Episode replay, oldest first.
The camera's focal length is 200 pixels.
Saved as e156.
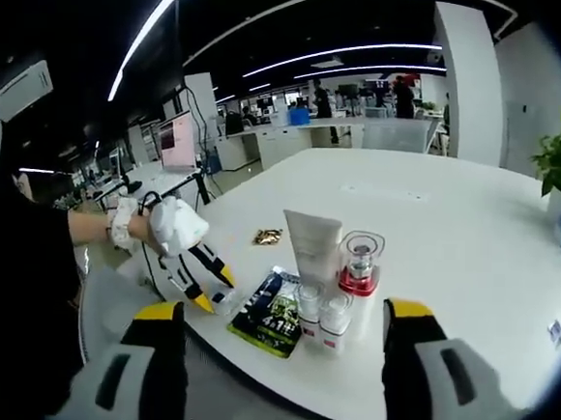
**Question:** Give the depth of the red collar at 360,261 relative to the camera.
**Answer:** 16.2 centimetres

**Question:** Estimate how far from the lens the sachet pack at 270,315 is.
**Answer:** 28.8 centimetres

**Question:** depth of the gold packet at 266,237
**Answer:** 49.2 centimetres

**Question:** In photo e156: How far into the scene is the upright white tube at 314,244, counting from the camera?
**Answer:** 18.7 centimetres

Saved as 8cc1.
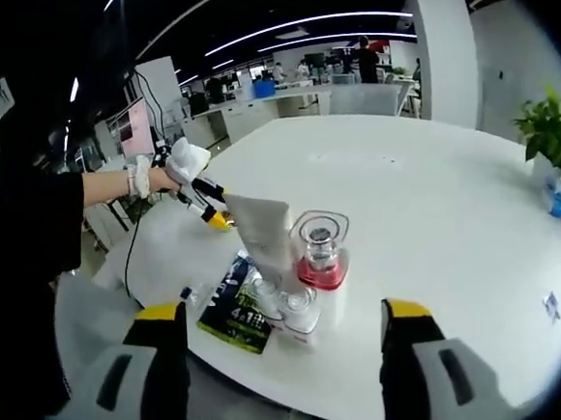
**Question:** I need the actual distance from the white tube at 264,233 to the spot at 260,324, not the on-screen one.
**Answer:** 16.1 centimetres

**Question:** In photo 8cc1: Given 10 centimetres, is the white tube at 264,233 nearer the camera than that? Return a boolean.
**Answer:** False

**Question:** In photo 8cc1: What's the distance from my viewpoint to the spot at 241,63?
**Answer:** 439.0 centimetres

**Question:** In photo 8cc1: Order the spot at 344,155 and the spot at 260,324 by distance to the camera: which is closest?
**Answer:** The spot at 260,324

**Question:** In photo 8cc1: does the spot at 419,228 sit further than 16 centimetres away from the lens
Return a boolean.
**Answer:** True

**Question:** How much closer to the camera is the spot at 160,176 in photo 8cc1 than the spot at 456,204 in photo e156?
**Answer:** 9.5 centimetres

